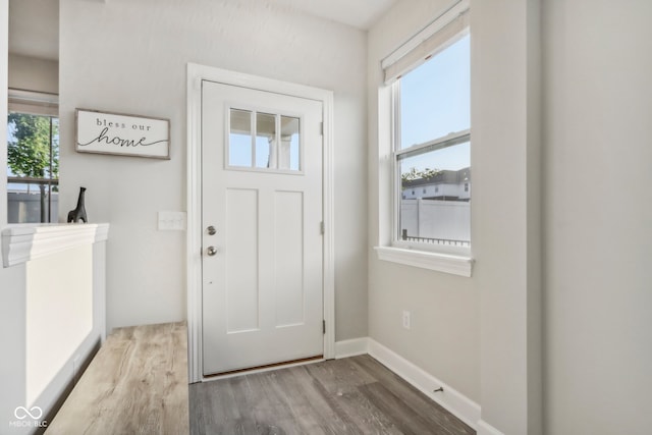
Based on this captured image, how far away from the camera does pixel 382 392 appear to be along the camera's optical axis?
2.05 metres

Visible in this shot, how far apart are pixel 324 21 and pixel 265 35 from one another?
1.71ft

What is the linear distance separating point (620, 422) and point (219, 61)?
279 cm

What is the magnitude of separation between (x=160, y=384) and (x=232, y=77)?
193 centimetres

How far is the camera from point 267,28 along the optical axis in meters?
2.42

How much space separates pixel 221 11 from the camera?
2295 millimetres

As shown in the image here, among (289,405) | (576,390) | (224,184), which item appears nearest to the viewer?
(576,390)

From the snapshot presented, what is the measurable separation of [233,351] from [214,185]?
1.17 metres

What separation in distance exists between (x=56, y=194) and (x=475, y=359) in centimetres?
269

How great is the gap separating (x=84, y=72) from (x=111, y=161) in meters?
0.54

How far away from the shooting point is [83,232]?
1459mm

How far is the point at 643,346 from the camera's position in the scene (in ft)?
3.67

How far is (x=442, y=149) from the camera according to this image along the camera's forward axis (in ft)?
6.82

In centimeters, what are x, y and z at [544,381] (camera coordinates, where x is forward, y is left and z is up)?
(142, -95, -71)

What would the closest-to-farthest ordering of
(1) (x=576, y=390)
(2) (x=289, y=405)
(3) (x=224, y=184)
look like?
1. (1) (x=576, y=390)
2. (2) (x=289, y=405)
3. (3) (x=224, y=184)

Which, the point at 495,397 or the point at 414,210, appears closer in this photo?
the point at 495,397

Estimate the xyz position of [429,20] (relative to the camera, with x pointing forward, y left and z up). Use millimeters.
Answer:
(2084, -659, 1252)

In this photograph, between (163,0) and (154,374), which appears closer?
(154,374)

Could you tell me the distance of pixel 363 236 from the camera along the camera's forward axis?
274cm

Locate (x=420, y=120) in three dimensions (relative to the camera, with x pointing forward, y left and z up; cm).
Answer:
(230, -66, 68)

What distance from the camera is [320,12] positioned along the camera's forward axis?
8.29 ft

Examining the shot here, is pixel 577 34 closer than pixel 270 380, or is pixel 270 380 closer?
pixel 577 34

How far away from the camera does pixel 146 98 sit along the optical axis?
6.87ft
